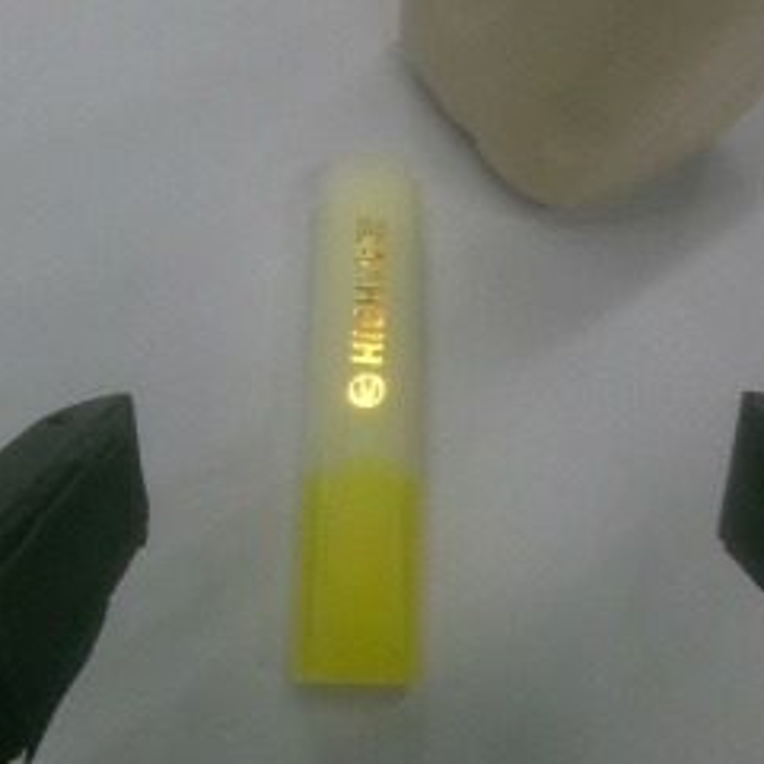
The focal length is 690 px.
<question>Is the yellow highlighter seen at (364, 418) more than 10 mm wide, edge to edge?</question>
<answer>yep</answer>
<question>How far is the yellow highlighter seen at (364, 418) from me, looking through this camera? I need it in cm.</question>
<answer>14.4 cm, roughly.</answer>
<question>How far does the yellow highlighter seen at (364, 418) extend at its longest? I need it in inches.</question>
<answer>It's 4.6 in long.</answer>
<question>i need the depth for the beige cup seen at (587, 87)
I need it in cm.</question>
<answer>It's roughly 14.2 cm from the lens.</answer>
